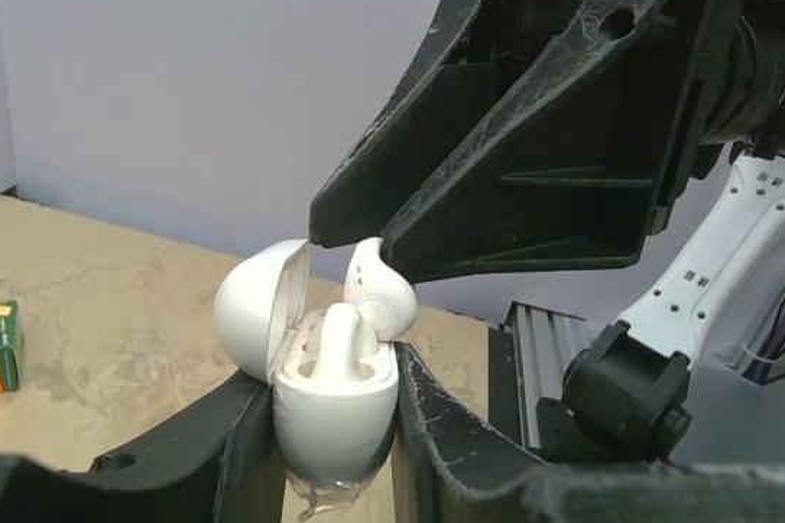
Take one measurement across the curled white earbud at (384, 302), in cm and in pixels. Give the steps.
True span ≈ 2.2 cm
Opposite edges: (352, 255), (404, 332)
Span in pixels = √((404 − 352)² + (332 − 255)²) = 93 px
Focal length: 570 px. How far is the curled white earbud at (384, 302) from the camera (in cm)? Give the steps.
Depth = focal length × true span ÷ span in pixels = 570 × 2.2 ÷ 93 = 13.5 cm
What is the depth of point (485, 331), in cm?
69.4
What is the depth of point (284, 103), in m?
0.69
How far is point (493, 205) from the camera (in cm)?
14.0
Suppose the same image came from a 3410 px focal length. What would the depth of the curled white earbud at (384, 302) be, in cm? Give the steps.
Depth = focal length × true span ÷ span in pixels = 3410 × 2.2 ÷ 93 = 80.7 cm
